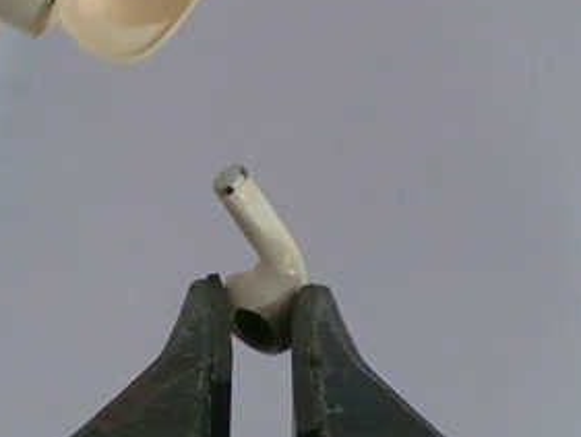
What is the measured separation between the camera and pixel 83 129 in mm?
625

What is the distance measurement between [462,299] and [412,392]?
0.07 m

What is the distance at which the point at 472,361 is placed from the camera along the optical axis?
23.78 inches

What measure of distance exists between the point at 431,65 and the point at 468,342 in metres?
0.19

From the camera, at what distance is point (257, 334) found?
0.430 ft

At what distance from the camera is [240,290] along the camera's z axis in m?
0.14

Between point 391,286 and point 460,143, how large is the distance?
0.348 ft

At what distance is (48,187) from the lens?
2.076 ft

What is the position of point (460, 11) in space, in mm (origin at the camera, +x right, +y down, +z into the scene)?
(111, -136, 582)

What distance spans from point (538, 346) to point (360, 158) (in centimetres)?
17.2

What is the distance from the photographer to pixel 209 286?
0.455 feet

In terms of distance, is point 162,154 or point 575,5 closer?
point 575,5

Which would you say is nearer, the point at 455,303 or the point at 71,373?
the point at 455,303

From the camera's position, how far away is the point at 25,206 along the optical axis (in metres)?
0.64

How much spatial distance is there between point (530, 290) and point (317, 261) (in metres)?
0.14

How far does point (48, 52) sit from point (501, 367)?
14.87 inches

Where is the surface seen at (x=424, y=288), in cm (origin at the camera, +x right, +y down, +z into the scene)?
(9.0, 4.7, 60.4)

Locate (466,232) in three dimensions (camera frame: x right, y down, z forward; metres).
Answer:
(0.117, 0.009, 0.596)

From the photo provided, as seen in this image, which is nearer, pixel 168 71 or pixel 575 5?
pixel 575 5

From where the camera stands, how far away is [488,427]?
60.5cm

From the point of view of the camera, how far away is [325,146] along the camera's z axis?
60.3 centimetres
